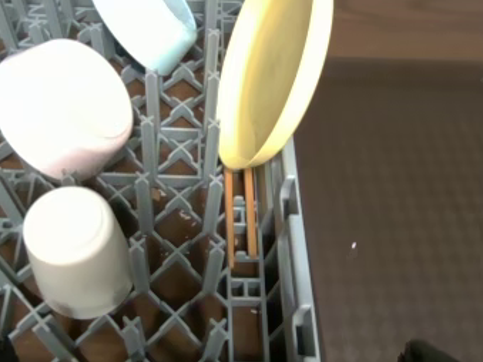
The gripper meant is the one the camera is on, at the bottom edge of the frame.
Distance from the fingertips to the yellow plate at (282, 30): 353 millimetres.
